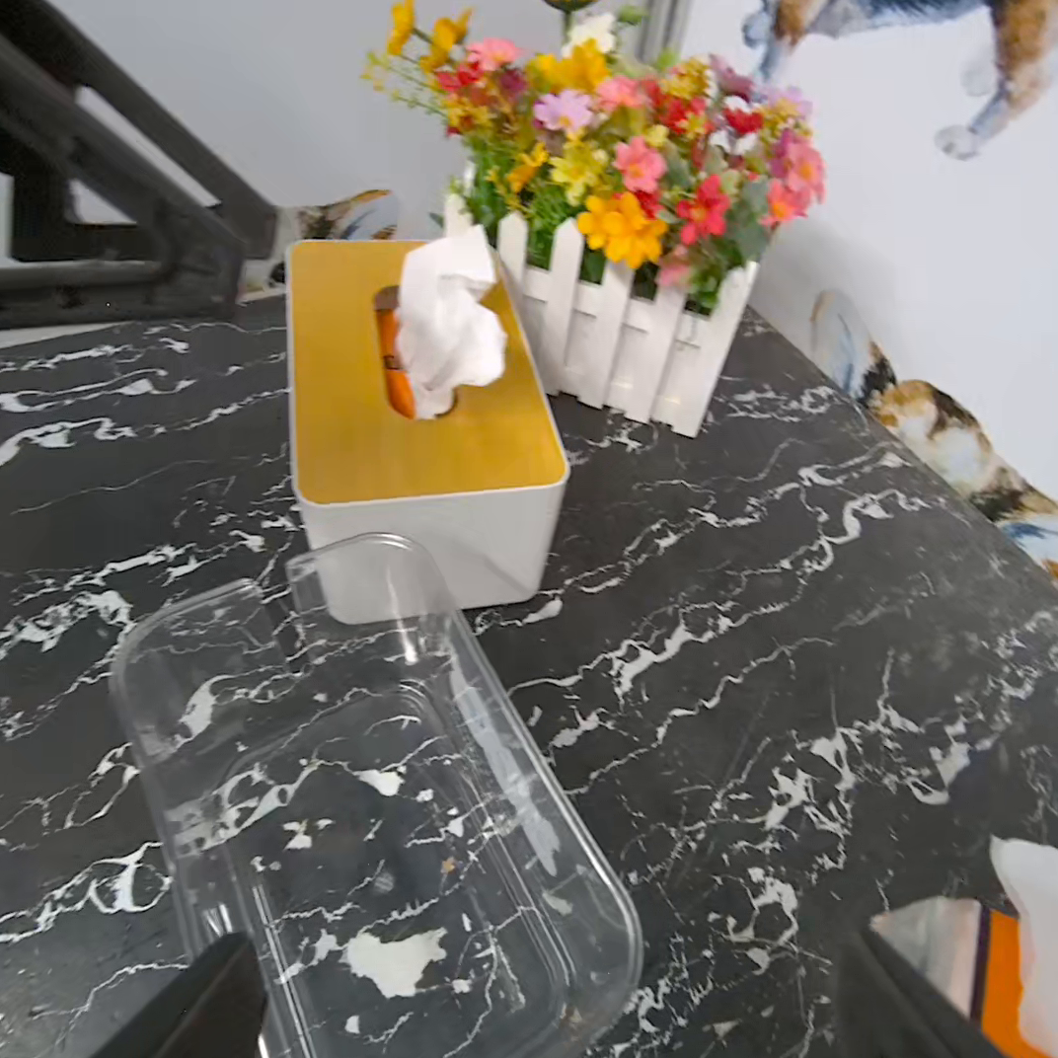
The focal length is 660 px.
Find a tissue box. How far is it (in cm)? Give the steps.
Position in the image: (456, 484)
Opposite edges: (290, 426), (552, 420)
Size in pixels = √((552 - 290)² + (426 - 420)²) = 262 px
Actual size ≈ 12.9 cm
Distance from the camera = focal length × actual size / size in pixels = 660 × 12.9 / 262 = 32.5 cm
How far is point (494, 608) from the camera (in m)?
0.39
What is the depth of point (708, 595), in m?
0.42
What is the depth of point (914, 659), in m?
0.41
